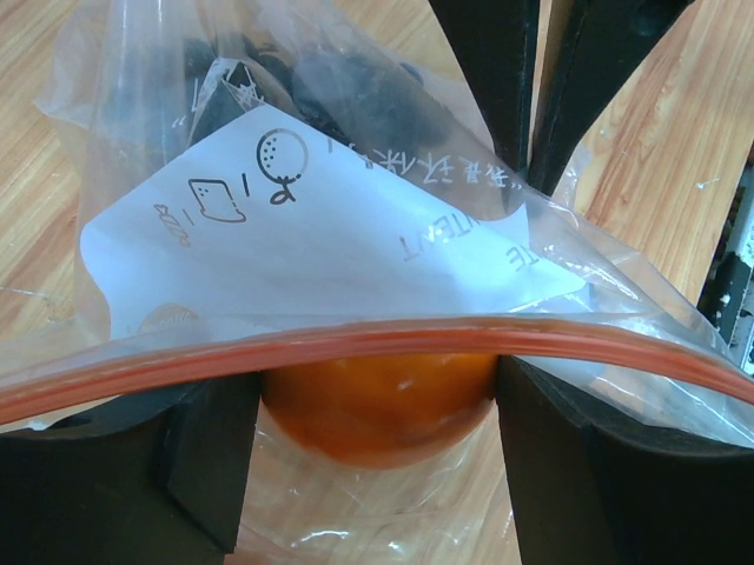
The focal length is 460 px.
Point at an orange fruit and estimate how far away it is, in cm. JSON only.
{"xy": [391, 411], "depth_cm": 11.3}
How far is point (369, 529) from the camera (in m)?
0.180
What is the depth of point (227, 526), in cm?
10.8
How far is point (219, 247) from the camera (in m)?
0.090
